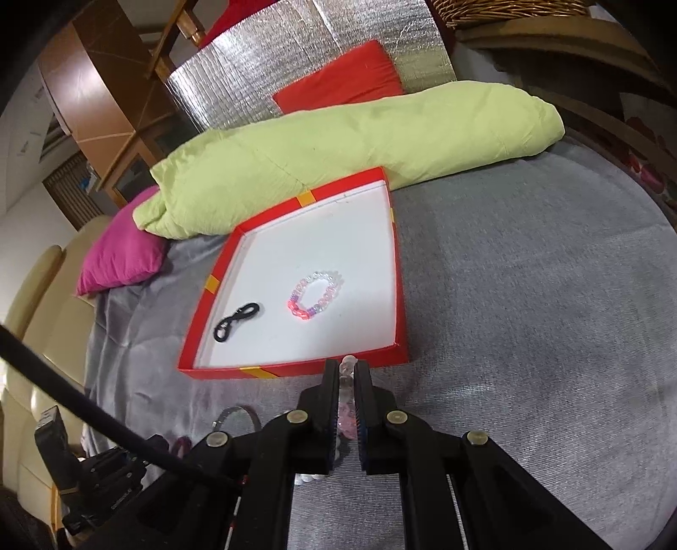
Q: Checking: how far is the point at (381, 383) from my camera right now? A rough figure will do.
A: around 18cm
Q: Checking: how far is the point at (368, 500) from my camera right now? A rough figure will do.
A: around 13cm
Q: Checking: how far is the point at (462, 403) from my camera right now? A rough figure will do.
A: around 15cm
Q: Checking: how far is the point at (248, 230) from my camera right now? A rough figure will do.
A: around 42cm
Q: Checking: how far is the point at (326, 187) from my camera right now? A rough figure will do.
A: around 35cm
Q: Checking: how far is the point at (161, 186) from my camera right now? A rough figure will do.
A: around 44cm
